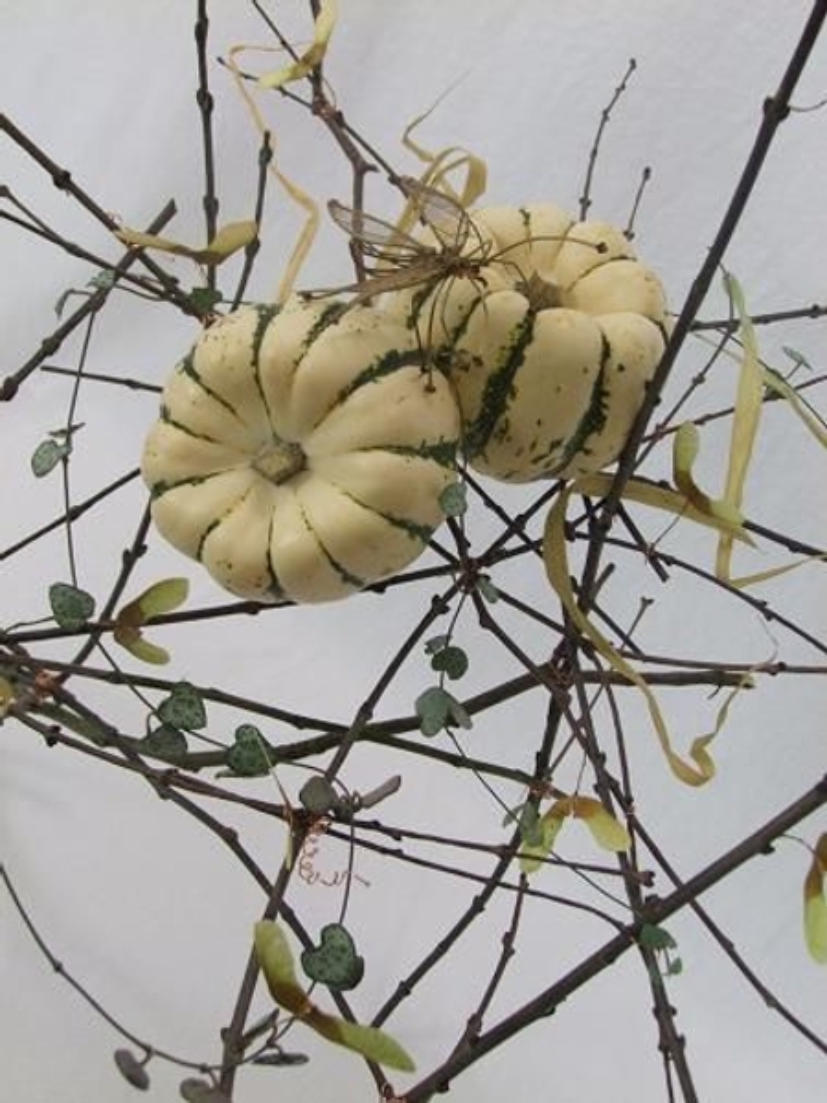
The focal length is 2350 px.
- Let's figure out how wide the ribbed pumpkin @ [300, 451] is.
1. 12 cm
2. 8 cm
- 2. 8 cm
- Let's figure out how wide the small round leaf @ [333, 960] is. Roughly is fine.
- 2 cm
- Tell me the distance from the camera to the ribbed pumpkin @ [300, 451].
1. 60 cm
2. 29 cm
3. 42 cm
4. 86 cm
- 1. 60 cm
